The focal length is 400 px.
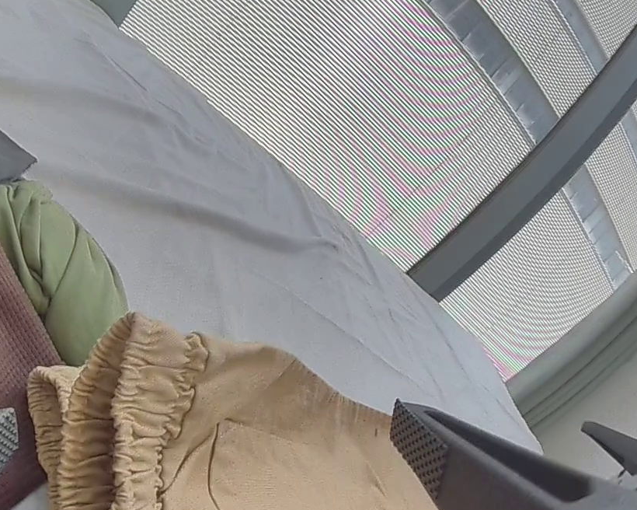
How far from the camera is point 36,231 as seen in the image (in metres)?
0.163

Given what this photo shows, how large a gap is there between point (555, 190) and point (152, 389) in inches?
61.56

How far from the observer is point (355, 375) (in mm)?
476

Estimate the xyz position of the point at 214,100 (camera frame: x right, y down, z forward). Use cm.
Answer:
(-28.5, -44.3, 107.5)

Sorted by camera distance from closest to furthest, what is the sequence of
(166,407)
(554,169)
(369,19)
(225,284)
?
(166,407)
(225,284)
(369,19)
(554,169)

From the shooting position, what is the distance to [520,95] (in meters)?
1.305

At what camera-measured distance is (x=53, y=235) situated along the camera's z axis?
0.172 meters

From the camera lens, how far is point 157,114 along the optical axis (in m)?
0.555

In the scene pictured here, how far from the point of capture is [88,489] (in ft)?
0.328

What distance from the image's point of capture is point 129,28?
90.7 centimetres

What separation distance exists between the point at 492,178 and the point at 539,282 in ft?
1.564

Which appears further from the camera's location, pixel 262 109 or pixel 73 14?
pixel 262 109

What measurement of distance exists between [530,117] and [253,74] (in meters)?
0.977

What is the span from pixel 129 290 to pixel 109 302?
0.084 metres

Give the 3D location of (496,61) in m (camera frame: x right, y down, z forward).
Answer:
(0.605, -0.597, 1.222)

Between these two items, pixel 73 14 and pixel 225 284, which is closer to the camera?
pixel 225 284

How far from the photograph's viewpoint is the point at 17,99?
11.14 inches

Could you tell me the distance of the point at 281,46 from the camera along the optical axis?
3.431ft

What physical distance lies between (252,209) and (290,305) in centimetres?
19.2

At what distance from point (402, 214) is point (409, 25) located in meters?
0.616

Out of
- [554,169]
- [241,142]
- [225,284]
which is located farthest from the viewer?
[554,169]

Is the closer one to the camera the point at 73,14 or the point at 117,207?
the point at 117,207

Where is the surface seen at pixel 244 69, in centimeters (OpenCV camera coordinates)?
(-19.0, -52.2, 105.3)
